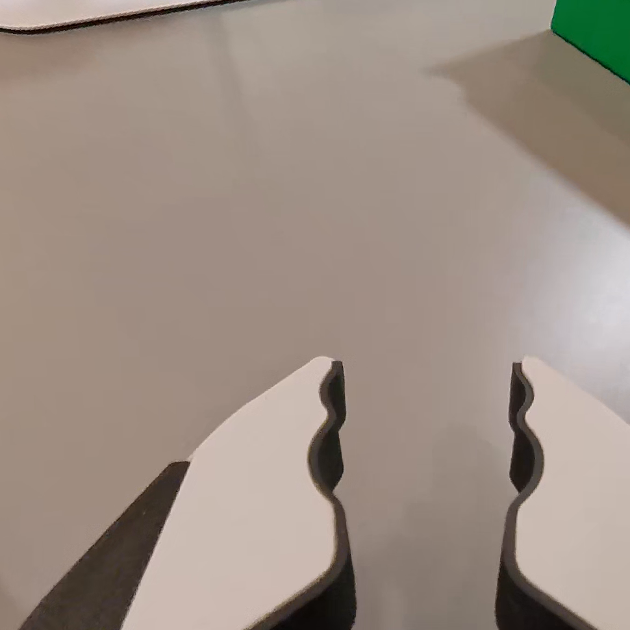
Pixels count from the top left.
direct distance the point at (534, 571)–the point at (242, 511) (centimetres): 4.6
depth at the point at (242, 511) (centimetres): 8.3
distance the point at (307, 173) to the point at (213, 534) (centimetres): 25.0
